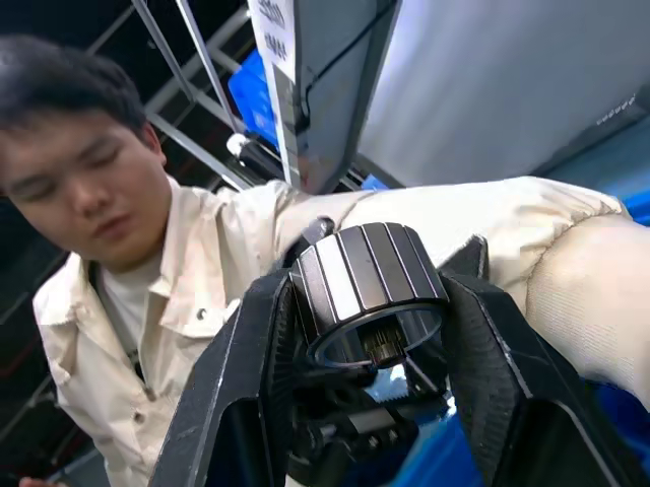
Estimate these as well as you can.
In this image, the depth of the metal roller at pixel (369, 289) is roughly nine centimetres.
In this image, the depth of the person at pixel (112, 274) is roughly forty-nine centimetres.
In this image, the depth of the surface at (362, 227) is roughly nine centimetres.
In this image, the depth of the surface at (511, 385) is roughly six centimetres.
In this image, the depth of the surface at (89, 77) is roughly thirty-six centimetres.
In this image, the depth of the surface at (64, 367) is roughly forty-eight centimetres.
Looking at the surface at (493, 293) and the surface at (17, 170), what sits nearer the lens is the surface at (493, 293).
